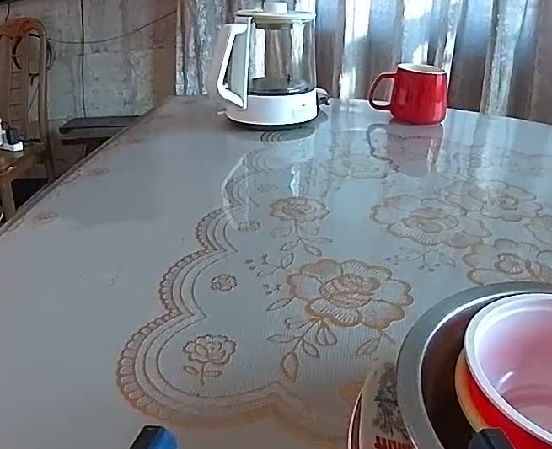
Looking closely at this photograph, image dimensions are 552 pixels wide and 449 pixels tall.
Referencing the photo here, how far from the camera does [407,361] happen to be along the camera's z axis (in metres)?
0.201

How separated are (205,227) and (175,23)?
175.0 centimetres

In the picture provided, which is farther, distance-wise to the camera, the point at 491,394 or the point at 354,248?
the point at 354,248

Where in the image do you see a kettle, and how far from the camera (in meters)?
(270, 66), 0.697 meters

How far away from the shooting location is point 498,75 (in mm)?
1734

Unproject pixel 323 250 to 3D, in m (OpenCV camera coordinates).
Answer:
(0.039, 0.021, 0.424)

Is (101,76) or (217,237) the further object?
(101,76)

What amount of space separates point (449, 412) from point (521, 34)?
187.1cm

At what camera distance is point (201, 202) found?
508mm

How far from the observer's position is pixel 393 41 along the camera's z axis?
176.4 cm

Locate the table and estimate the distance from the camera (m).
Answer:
(56, 315), 0.342 m

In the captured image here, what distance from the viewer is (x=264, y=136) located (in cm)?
69.5

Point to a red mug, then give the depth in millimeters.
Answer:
(414, 93), 751 millimeters

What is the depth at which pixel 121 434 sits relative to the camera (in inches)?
9.81

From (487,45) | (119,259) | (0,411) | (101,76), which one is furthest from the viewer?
(101,76)

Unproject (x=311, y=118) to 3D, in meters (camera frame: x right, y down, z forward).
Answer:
(0.050, -0.155, 0.743)

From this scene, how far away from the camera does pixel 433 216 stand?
19.09 inches

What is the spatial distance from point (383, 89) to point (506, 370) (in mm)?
631

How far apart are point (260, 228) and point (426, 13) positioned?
1.571 meters

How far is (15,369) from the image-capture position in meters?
0.292
